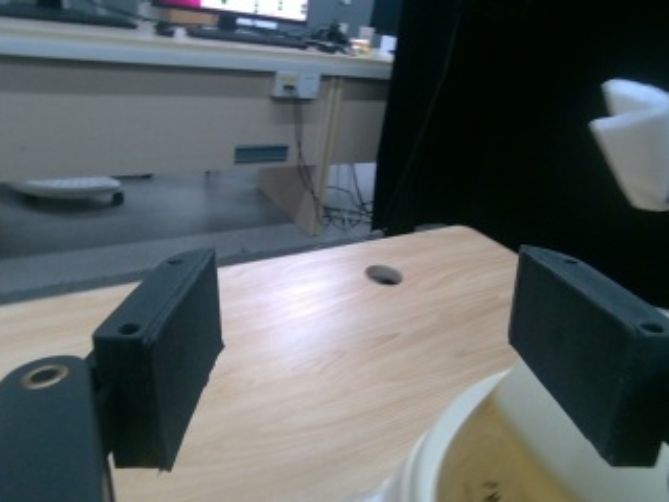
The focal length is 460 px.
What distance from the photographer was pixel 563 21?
1.27 metres

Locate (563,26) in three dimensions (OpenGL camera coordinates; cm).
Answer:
(63.3, 62.3, -126.8)

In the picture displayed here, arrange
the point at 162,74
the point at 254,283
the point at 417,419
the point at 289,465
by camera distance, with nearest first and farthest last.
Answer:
the point at 289,465 → the point at 417,419 → the point at 254,283 → the point at 162,74

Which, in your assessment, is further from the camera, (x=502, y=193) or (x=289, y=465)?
(x=502, y=193)

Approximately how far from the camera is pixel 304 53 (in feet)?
5.12

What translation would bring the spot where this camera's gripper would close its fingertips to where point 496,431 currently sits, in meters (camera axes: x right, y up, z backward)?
(0.059, -0.065, -0.070)

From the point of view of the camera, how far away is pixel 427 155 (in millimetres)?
1555

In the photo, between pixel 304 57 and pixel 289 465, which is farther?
pixel 304 57

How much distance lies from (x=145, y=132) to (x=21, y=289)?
1.975ft

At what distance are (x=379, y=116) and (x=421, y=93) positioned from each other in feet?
1.19

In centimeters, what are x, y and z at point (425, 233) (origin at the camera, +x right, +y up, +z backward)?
(14.4, 2.8, -72.9)

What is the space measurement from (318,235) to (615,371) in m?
1.88

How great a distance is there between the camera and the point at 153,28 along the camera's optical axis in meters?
1.50

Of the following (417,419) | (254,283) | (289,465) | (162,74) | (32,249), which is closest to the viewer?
(289,465)

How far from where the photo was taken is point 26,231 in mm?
1598

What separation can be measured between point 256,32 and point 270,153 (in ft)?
1.66

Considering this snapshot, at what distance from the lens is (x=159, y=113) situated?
4.565 ft

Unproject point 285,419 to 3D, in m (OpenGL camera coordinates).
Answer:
(-0.040, -0.137, -0.369)

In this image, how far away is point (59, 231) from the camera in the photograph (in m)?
1.63

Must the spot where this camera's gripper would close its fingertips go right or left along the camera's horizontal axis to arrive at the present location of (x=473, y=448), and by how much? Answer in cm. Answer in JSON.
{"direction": "right", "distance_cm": 5.1}

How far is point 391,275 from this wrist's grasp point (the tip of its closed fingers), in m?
0.49

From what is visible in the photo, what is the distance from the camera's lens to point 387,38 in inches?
85.97

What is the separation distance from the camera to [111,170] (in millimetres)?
1395

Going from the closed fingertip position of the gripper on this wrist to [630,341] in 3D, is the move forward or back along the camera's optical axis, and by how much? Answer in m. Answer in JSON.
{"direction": "back", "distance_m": 0.046}

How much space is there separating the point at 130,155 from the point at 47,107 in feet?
0.84

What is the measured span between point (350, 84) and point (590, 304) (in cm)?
173.7

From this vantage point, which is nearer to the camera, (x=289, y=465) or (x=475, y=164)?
(x=289, y=465)
